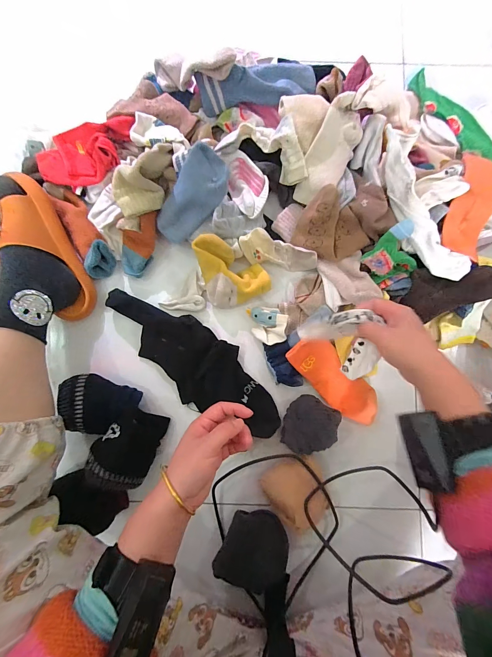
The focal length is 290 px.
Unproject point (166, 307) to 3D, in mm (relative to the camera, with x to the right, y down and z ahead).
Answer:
(-137, -36, 504)

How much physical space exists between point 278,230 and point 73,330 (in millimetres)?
381

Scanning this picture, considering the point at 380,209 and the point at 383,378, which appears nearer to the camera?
the point at 380,209

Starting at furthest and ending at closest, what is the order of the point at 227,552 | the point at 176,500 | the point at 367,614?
the point at 227,552
the point at 367,614
the point at 176,500

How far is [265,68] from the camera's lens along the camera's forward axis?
1.578 ft

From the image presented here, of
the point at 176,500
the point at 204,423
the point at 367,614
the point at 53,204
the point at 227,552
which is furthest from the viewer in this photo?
the point at 53,204

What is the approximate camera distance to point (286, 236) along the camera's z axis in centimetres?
49.6

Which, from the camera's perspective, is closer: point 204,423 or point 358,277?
point 204,423

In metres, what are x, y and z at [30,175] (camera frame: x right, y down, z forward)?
(-0.359, -0.255, 0.485)

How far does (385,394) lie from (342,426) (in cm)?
8.8

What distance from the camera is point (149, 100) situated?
48.8cm

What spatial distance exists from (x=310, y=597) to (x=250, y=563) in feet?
0.439

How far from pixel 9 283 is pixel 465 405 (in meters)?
0.576

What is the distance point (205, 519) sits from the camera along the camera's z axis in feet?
1.531

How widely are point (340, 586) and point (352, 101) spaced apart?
74.7 centimetres

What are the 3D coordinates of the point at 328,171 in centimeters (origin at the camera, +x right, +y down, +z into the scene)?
(12.7, -24.1, 44.8)

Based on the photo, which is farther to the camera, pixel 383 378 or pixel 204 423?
pixel 383 378

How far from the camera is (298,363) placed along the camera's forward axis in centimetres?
46.2

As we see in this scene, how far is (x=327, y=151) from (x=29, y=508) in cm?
61.3

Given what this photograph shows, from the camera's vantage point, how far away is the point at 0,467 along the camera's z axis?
314 millimetres

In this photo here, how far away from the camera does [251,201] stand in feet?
1.546

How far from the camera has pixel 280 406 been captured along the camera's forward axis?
482mm

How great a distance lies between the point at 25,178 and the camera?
0.456m
